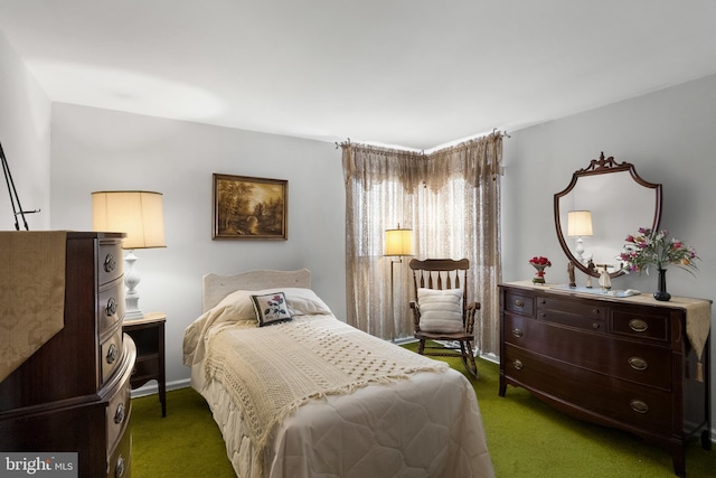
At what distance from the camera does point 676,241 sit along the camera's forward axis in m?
2.64

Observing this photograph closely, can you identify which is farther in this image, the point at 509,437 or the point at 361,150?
the point at 361,150

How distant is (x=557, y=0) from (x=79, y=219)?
3651 mm

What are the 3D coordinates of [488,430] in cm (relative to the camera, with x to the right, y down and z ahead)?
(95, 140, 264)

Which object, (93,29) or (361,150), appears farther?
(361,150)

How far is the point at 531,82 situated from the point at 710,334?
216cm

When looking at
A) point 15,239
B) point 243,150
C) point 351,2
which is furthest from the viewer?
point 243,150

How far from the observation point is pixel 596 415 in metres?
2.51

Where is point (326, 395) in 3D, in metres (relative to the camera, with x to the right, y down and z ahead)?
(-0.15, 0.72, 1.66)

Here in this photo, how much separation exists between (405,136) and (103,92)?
2.80 metres

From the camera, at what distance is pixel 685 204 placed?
104 inches

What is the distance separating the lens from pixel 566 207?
329 cm

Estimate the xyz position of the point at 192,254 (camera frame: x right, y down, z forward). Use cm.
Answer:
(-157, 15, 344)

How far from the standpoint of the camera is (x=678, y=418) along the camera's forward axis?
7.07ft

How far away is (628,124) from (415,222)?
240 cm

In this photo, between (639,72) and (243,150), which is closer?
(639,72)

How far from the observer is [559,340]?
2773mm

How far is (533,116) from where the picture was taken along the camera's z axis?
3.40m

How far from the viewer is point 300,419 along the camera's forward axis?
59.7 inches

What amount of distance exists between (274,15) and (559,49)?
5.52ft

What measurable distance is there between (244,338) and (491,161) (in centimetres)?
302

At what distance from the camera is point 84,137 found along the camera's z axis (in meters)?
3.02

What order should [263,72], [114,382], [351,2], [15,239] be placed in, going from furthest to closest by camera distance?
[263,72] > [351,2] > [114,382] > [15,239]
